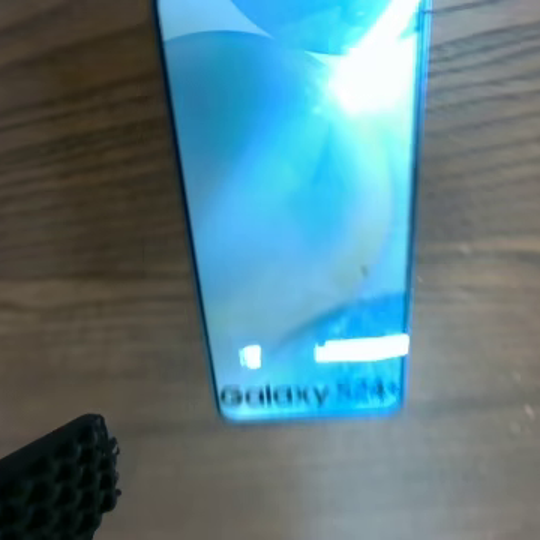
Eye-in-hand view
Forward gap along the gripper's axis between gripper tips and the phone at (x=293, y=72)? Measure in mm.
~76 mm

Is the closest approach of the TCP's axis to the phone at (x=293, y=72) within 50 mm?
No

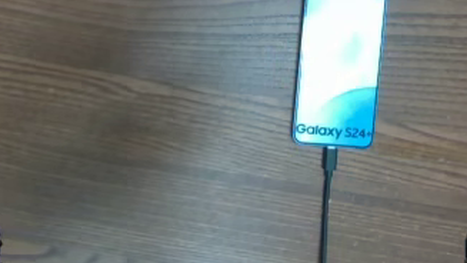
Forward gap along the gripper's axis between gripper tips and the phone at (x=343, y=20)? Measure in mm.
~328 mm

